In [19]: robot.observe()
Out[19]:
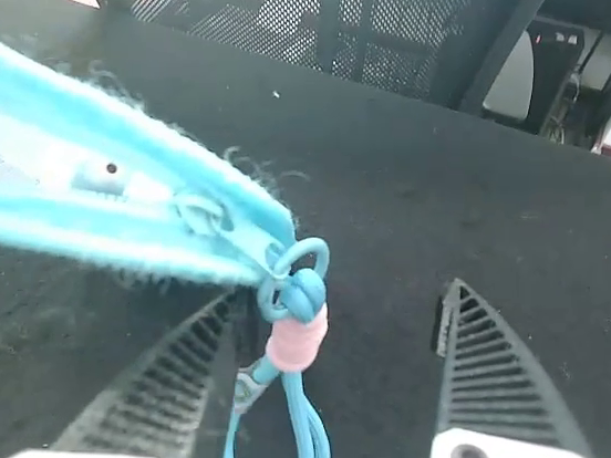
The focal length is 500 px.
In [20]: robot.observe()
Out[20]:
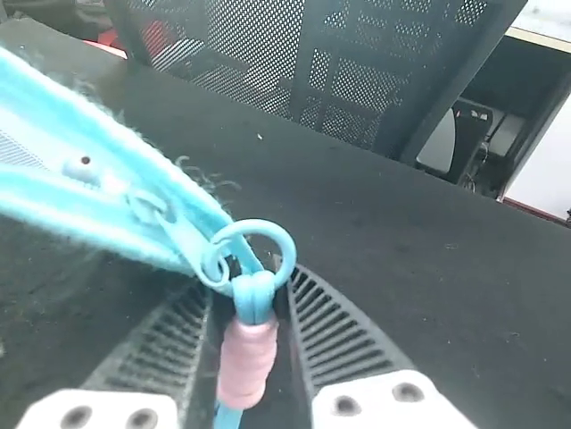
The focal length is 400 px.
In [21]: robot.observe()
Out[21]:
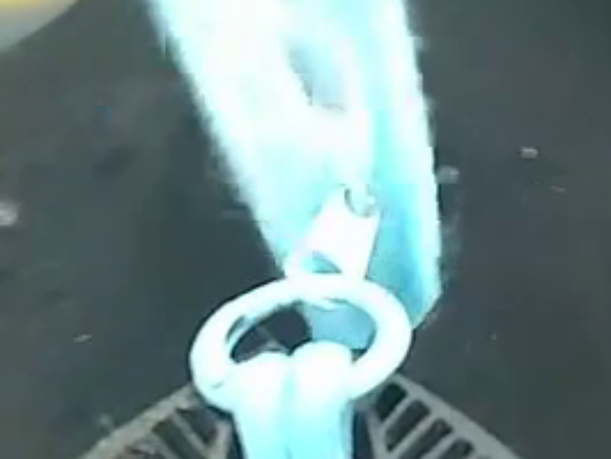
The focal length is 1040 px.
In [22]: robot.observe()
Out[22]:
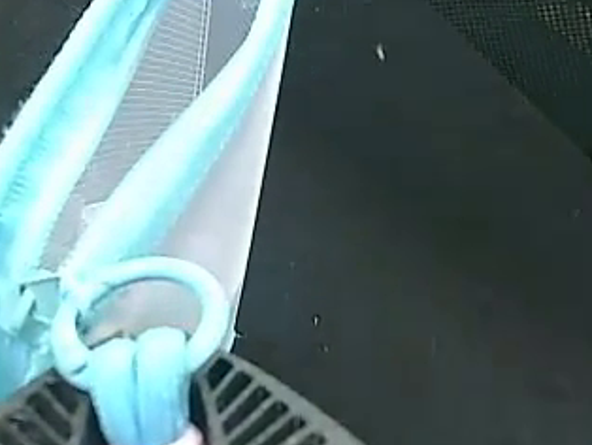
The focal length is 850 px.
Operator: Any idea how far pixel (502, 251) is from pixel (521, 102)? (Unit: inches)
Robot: My estimate is 3.9 in.
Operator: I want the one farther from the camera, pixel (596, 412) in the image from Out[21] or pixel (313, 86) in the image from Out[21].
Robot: pixel (596, 412) in the image from Out[21]
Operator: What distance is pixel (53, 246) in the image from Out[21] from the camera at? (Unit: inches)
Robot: Roughly 13.0 in from the viewpoint.
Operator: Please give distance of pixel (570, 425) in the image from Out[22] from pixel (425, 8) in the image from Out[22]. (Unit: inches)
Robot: That's roughly 9.3 in.
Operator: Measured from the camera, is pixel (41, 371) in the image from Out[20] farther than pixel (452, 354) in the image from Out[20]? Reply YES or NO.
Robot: NO
